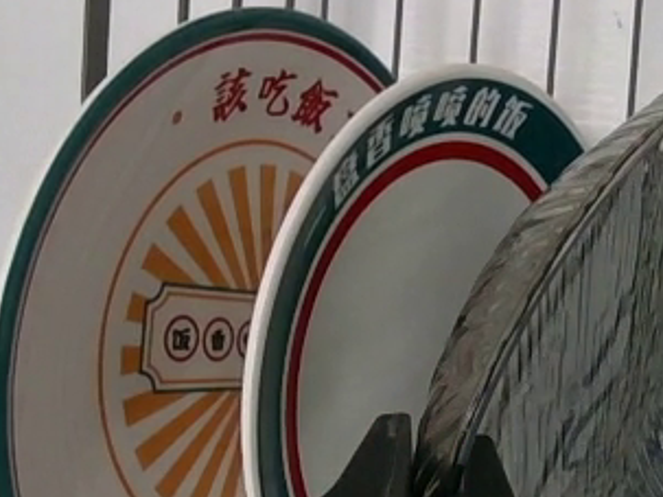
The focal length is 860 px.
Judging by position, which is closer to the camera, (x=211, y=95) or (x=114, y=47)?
(x=211, y=95)

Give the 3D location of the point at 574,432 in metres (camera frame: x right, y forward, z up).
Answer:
(0.045, 0.153, -0.034)

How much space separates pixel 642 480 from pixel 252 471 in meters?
0.086

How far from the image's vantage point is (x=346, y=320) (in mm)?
223

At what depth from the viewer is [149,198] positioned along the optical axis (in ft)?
0.746

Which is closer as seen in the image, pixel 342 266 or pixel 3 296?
pixel 3 296

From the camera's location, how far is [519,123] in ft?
0.860

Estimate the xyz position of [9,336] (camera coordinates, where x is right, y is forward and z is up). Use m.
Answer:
(-0.062, 0.179, -0.018)

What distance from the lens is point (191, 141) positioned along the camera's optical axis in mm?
237

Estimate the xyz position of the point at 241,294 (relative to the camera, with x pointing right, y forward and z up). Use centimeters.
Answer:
(-2.5, 25.9, -1.4)

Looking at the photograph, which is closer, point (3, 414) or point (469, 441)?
point (469, 441)

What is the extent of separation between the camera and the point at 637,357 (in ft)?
0.540

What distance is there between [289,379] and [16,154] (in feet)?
0.897

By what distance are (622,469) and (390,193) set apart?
0.096m

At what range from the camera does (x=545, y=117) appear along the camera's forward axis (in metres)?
0.268

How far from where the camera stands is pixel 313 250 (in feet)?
0.677

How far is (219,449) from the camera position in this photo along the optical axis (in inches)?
9.92

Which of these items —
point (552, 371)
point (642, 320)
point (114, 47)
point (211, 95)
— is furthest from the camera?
point (114, 47)

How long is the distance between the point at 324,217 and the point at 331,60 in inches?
2.97

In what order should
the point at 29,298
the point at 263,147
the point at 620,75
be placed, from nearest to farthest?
1. the point at 29,298
2. the point at 263,147
3. the point at 620,75

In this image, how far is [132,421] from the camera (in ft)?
0.742

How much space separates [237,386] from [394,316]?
53mm

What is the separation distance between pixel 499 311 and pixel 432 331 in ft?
0.439
